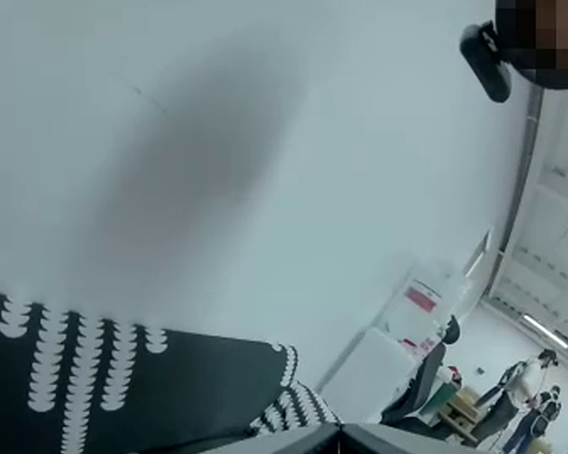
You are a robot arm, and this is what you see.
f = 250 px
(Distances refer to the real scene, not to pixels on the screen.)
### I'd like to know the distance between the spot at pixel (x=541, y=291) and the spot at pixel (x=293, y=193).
553.7 cm

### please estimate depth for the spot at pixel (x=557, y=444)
218.5 cm

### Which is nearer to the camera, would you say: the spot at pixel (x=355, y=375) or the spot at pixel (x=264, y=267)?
the spot at pixel (x=264, y=267)

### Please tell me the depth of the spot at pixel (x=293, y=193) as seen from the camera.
61.7 cm

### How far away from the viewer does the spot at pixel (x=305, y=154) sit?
59.4 cm

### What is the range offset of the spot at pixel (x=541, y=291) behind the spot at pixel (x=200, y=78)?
280.7 cm

